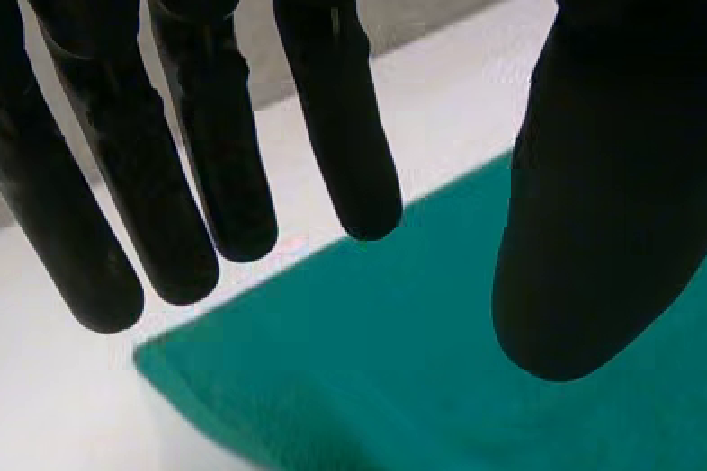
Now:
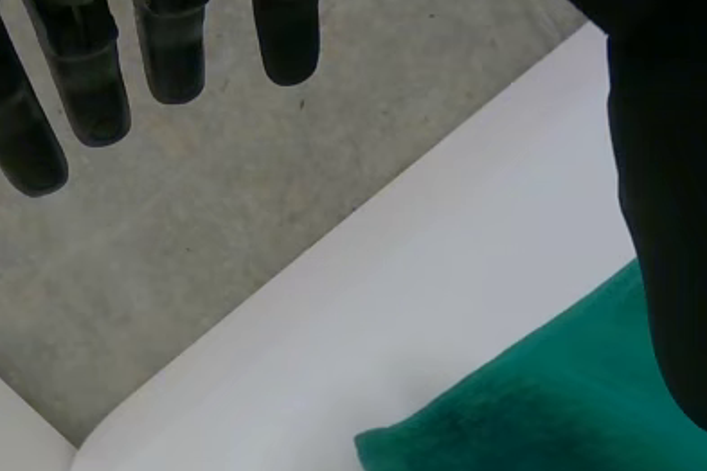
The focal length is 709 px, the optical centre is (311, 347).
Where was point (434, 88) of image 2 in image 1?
[259, 64]
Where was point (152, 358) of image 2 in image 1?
out of view
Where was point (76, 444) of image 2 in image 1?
out of view
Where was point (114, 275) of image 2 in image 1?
out of view
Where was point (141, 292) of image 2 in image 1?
out of view
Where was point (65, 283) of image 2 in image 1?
out of view
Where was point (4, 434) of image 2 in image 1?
out of view
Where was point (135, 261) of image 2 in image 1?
out of view
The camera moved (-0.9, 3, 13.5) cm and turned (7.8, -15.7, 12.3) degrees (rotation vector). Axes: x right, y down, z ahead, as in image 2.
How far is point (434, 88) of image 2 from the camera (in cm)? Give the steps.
Match in image 1: (259, 64)
Lens distortion: small
Without the rotation = (259, 64) rotated by (-7.8, 15.7, -12.3) degrees = (405, 165)
Parallax in y = 165 - 88 = 77 px
Pixels from centre = 165 - 347 = -182 px
Depth = (focal length * move down - pixels from centre * move ahead) / parallax = (709 * 3 - (-182) * 13.5) / 77 = (2127 - (-2457)) / 77 = 4584 / 77 = 59.5 cm
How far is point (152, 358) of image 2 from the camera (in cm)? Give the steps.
Match in image 1: out of view, so can't triangulate
Depth: about 64.7 cm
